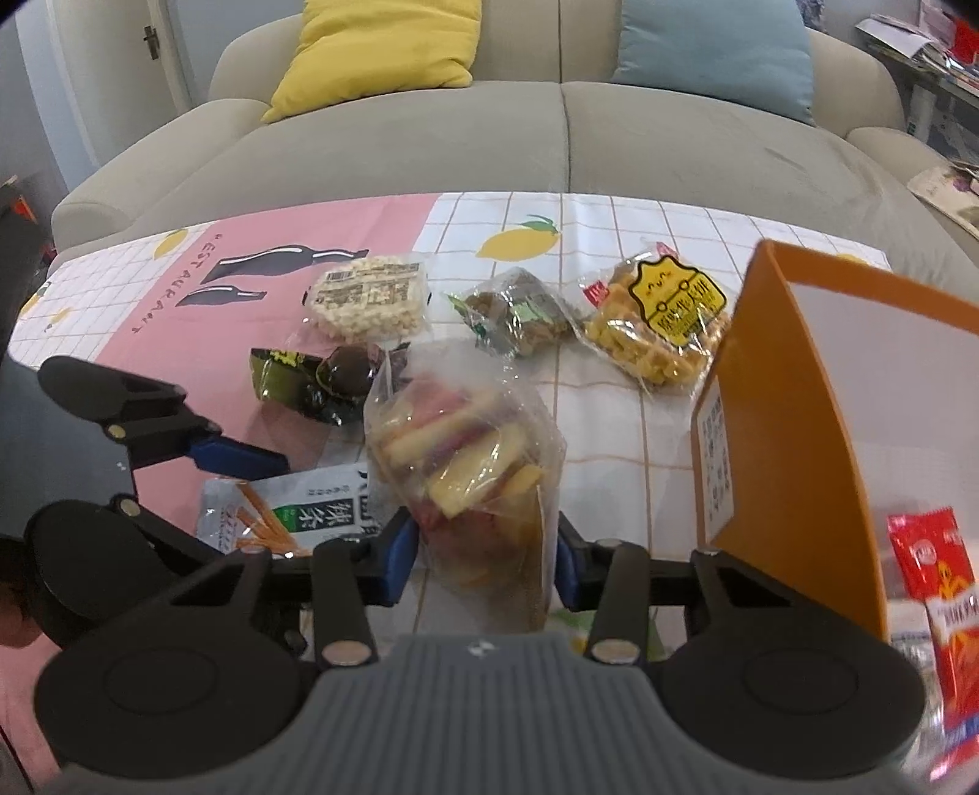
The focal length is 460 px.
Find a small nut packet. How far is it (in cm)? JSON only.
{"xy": [521, 312], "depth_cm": 23.8}
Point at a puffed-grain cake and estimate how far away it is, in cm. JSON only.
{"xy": [371, 300], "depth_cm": 27.2}
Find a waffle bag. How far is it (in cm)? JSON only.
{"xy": [664, 318], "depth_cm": 23.4}
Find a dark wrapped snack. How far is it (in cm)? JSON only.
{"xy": [331, 383], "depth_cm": 22.1}
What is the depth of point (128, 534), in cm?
10.3
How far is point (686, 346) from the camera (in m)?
0.226
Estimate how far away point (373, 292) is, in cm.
27.7
